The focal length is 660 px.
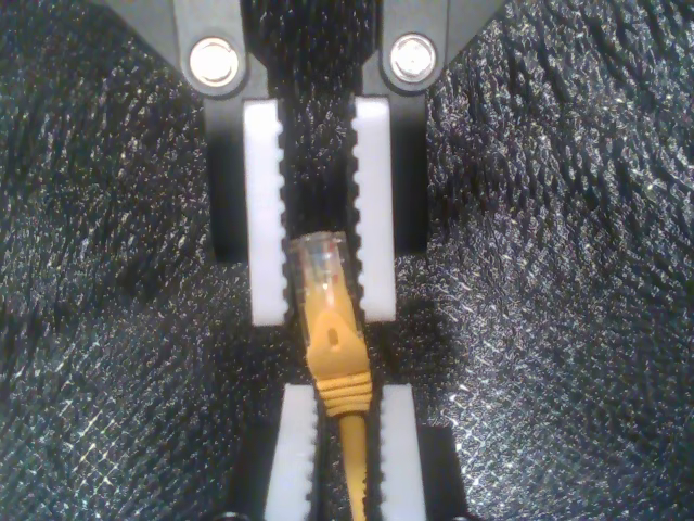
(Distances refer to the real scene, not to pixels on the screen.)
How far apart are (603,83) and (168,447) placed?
0.315 m

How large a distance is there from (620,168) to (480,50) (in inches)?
4.02

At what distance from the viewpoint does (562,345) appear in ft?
1.180

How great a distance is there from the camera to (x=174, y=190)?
38.2 centimetres

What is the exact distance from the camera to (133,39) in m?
0.392

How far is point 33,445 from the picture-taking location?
0.375m

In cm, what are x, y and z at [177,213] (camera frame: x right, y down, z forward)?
(-10.2, -2.6, 38.1)

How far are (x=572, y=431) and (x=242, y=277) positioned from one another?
0.198 meters

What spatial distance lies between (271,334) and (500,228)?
14.1 centimetres

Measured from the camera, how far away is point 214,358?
371mm

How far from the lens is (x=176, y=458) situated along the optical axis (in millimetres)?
367

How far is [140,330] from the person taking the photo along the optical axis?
1.235 feet

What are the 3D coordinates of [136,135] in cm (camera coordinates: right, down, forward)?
(-12.7, -7.1, 38.6)

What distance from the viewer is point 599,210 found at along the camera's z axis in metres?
0.366

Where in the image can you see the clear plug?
(317, 262)
